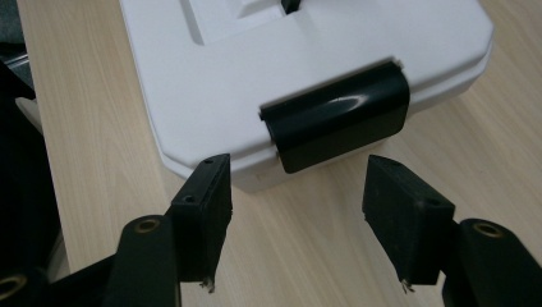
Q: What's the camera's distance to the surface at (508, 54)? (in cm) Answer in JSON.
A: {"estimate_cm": 28.4}
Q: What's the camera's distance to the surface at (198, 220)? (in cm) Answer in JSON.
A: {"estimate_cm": 7.0}
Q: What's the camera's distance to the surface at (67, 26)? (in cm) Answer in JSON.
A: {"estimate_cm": 34.9}
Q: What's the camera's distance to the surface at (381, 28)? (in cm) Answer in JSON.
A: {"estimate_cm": 13.7}
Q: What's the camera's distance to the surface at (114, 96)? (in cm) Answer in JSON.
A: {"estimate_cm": 31.4}
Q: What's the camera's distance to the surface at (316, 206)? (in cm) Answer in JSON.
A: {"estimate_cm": 26.0}
